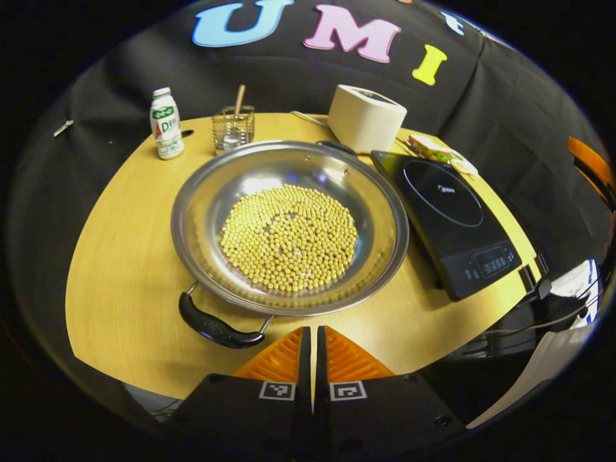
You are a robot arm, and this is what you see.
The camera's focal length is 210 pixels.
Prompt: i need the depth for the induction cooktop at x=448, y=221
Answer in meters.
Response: 0.274

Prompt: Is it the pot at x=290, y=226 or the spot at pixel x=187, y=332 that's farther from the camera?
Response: pot at x=290, y=226

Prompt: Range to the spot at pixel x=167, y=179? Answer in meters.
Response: 0.328

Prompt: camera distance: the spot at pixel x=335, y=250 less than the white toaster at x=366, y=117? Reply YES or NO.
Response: YES

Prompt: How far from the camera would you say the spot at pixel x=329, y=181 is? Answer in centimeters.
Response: 31.3

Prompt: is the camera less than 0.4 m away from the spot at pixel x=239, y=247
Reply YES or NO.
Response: YES

